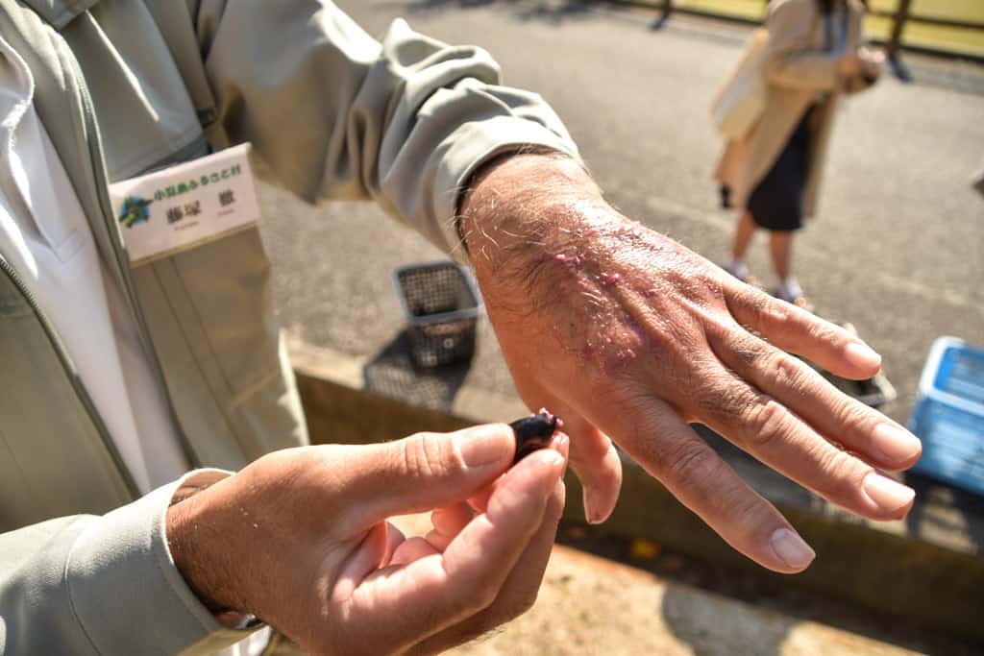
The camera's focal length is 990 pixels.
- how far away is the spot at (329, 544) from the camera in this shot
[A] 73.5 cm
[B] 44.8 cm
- B
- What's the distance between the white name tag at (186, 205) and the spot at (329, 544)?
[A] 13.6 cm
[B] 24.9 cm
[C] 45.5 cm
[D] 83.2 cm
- B
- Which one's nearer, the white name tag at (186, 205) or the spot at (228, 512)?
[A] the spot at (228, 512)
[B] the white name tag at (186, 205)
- A
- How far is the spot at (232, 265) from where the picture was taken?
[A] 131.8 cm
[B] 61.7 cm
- B
